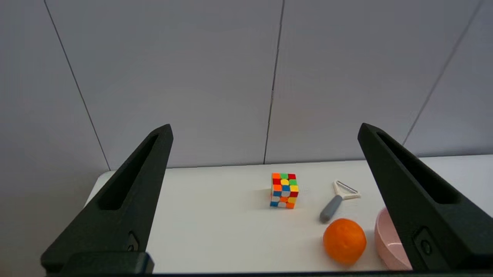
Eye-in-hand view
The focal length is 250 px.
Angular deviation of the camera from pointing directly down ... 54°
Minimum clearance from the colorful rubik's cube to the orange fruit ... 0.10 meters
